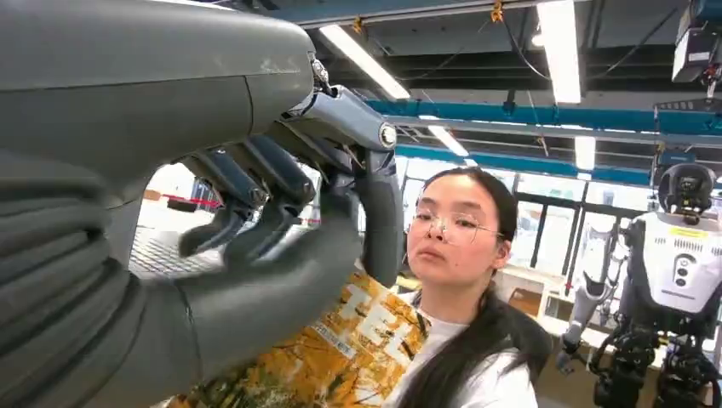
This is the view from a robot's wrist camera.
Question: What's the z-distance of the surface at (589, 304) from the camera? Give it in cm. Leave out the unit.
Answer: 172.2

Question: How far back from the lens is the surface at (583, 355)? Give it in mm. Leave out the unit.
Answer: 1816

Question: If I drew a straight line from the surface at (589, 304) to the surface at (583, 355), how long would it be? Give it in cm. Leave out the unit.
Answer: 30.1

